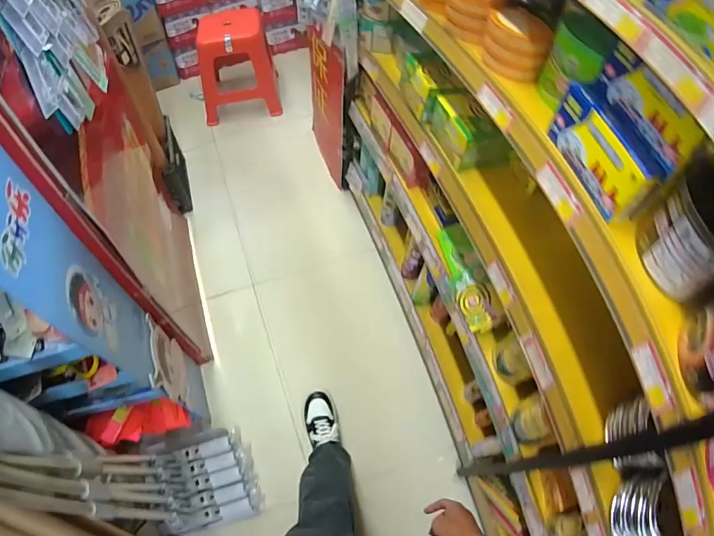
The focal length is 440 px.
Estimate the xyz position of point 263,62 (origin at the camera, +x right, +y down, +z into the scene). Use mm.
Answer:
(-378, -895, 1696)

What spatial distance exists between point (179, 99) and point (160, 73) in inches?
7.14

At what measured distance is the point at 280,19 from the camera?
6.141 ft

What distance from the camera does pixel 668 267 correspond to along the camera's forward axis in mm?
453

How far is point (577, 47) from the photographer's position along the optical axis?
19.74 inches

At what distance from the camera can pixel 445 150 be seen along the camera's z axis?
0.88m

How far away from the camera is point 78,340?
23.41 inches

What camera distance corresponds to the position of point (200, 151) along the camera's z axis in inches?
68.52

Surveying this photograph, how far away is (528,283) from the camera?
751mm

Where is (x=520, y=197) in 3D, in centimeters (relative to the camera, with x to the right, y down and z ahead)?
(35.4, -15.3, 88.2)

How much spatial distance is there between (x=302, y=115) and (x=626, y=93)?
1.60 metres

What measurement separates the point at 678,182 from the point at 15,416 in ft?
3.51

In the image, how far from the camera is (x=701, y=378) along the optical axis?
15.78 inches

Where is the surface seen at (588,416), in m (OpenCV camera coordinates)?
(0.411, 0.246, 0.647)

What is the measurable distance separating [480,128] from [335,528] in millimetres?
803

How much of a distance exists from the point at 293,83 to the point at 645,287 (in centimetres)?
183.9

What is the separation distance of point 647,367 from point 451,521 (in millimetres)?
359

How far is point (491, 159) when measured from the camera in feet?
2.94
